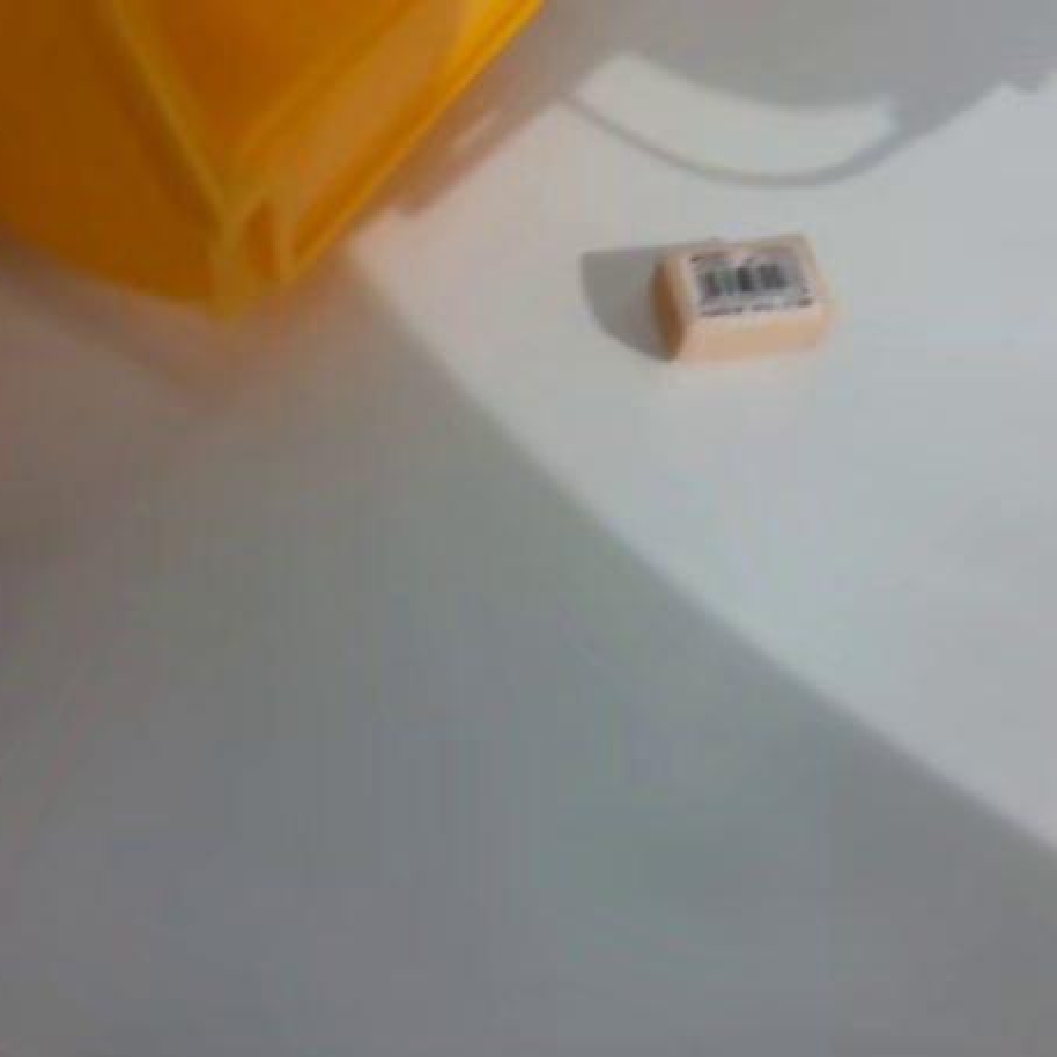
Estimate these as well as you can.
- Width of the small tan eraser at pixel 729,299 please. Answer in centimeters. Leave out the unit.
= 2.3
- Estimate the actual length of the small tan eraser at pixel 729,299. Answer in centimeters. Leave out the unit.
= 3.5
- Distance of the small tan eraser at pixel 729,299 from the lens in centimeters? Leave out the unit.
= 28.7
